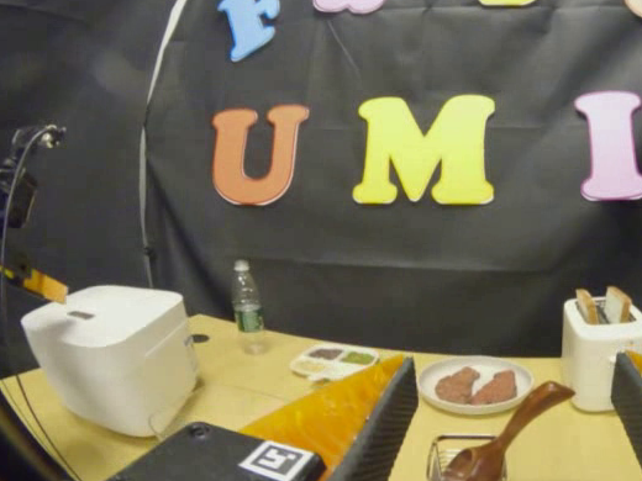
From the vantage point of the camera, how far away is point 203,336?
0.98 meters

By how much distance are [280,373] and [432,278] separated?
44.0cm

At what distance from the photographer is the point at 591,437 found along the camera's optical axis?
0.40 meters

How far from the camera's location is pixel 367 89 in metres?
0.99

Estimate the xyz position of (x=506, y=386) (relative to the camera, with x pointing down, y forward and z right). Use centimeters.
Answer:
(29.4, 58.8, 28.9)

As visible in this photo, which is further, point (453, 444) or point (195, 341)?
point (195, 341)

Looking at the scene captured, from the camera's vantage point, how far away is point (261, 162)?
1.10m

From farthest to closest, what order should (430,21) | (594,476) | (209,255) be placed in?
(209,255)
(430,21)
(594,476)

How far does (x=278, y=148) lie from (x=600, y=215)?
2.796 ft

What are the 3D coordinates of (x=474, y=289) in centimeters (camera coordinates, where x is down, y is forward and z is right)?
(13.4, 87.6, 35.3)

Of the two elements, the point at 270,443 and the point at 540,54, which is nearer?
the point at 270,443

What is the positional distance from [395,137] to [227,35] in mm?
720

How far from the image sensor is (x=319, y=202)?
1.04m

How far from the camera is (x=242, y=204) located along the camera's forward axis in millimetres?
1121

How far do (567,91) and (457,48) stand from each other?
12.47 inches

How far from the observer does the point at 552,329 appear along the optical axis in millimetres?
796

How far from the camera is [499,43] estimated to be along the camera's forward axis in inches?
32.06
